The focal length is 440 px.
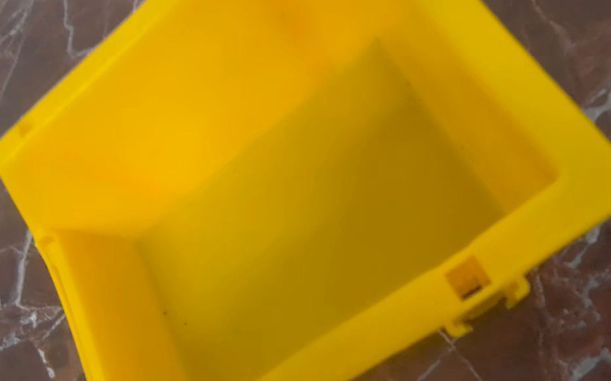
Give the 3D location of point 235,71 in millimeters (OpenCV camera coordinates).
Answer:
(-27, -43, 180)

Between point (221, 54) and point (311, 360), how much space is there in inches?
4.57

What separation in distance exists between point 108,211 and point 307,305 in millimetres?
98

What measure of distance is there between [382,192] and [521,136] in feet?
0.284

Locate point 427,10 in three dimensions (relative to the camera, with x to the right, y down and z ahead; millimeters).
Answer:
(29, -40, 109)

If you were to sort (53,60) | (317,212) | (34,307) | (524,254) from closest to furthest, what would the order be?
(524,254)
(317,212)
(34,307)
(53,60)

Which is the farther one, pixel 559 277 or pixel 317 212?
pixel 317 212

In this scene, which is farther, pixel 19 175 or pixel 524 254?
pixel 19 175

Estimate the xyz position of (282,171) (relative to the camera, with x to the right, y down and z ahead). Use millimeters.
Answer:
(-10, -7, 201)

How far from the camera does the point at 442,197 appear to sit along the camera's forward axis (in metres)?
0.171

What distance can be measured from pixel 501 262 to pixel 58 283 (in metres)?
0.154

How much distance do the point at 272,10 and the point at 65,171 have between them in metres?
0.097

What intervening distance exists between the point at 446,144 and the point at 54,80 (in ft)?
0.791

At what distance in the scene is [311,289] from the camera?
0.595 feet

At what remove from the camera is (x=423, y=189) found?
175 millimetres

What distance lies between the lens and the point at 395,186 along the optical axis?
7.06 inches

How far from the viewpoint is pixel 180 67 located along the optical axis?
6.61 inches

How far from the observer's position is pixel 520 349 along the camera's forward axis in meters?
0.148

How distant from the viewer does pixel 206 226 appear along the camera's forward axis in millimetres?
209

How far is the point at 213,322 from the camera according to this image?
0.195 metres

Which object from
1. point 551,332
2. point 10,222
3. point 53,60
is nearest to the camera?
point 551,332

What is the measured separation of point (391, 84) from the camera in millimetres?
192
